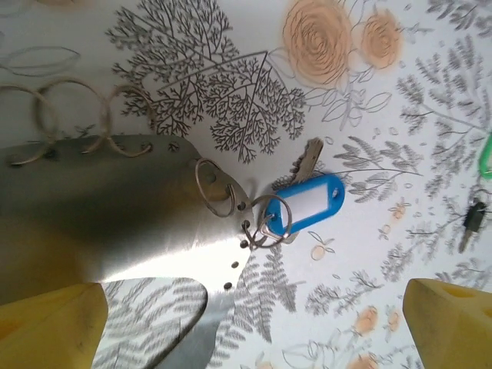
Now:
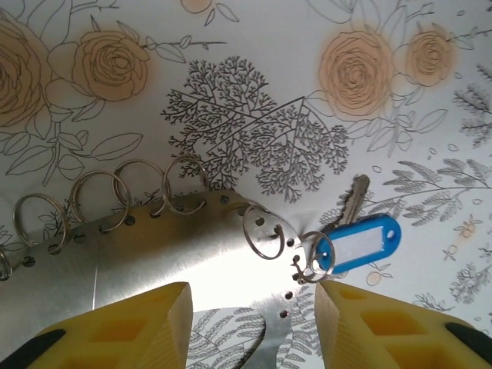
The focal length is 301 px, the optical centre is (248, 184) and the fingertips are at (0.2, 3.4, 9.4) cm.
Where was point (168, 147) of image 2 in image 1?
[111, 76]
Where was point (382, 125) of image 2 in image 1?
[337, 97]
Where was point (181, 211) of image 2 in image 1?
[123, 151]
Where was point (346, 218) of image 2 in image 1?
[298, 178]
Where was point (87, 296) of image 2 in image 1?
out of view
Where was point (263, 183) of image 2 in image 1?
[217, 136]
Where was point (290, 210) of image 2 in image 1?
[242, 171]
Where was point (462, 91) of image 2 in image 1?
[404, 79]
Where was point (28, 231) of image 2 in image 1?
out of view
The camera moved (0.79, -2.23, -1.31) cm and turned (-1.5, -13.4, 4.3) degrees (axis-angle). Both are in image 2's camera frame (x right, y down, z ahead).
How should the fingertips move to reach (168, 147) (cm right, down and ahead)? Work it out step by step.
Match in image 1: (111, 76)
Lens distortion: small
With the camera's turn undone = (111, 76) rotated by (1.5, 13.4, -4.3) degrees = (181, 83)
Disparity in y = 83 - 147 = -64 px
Pixels from centre = 83 - 184 = -101 px
Depth = (focal length × move down - pixels from centre × move ahead) / disparity = (301 × (-2.23) - (-101) × (-1.31)) / (-64) = (-671.23 - 132.31) / (-64) = -803.54 / (-64) = 12.6 cm
Right of the camera = (x - centre x) × depth / focal length = (168 - 248) × 12.6 / 301 = -3.3 cm
Down from the camera = (y - centre y) × depth / focal length = (147 - 184) × 12.6 / 301 = -1.5 cm
Offset = (right, down, depth) - fingertips = (-3.3, -1.5, 12.6) - (0.2, 3.4, 9.4) = (-3.5, -4.9, 3.2) cm
Would the fingertips close on that exact spot? no
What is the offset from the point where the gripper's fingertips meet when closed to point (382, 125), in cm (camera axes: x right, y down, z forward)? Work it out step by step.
Match in image 1: (337, 97)
Lens distortion: small
With the camera's turn undone = (337, 97) rotated by (1.5, 13.4, -4.3) degrees = (414, 69)
Disparity in y = 69 - 125 = -56 px
Pixels from centre = 69 - 184 = -115 px
Depth = (focal length × move down - pixels from centre × move ahead) / disparity = (301 × (-2.23) - (-115) × (-1.31)) / (-56) = (-671.23 - 150.65) / (-56) = -821.88 / (-56) = 14.7 cm
Right of the camera = (x - centre x) × depth / focal length = (382 - 248) × 14.7 / 301 = 6.5 cm
Down from the camera = (y - centre y) × depth / focal length = (125 - 184) × 14.7 / 301 = -2.9 cm
Offset = (right, down, depth) - fingertips = (6.5, -2.9, 14.7) - (0.2, 3.4, 9.4) = (6.3, -6.3, 5.3) cm
Would the fingertips close on that exact spot? no
